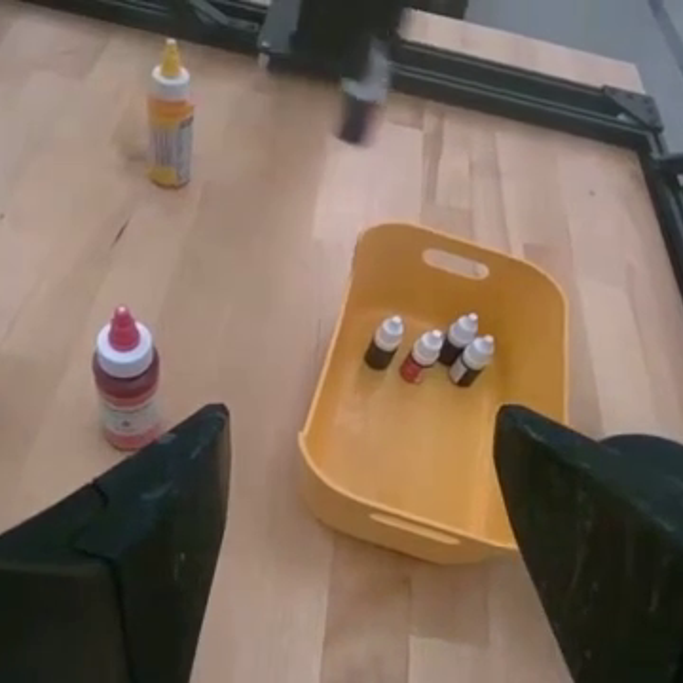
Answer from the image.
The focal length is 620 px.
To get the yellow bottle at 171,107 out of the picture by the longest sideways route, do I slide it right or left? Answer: Right
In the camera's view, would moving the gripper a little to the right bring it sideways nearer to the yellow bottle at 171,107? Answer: No
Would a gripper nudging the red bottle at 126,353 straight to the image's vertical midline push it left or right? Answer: Right
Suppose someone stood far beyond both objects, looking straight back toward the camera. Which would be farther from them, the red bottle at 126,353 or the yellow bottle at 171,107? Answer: The red bottle
